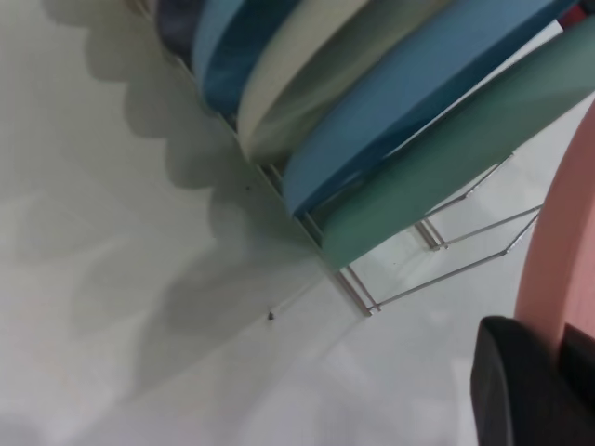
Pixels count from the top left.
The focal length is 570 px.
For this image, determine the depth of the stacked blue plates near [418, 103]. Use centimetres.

20.4 centimetres

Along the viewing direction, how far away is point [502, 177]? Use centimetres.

45.9 centimetres

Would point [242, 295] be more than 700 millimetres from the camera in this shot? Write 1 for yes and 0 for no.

0

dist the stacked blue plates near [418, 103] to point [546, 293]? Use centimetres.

11.0 centimetres

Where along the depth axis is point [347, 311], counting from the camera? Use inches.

13.5 inches

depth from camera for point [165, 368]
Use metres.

0.277 metres

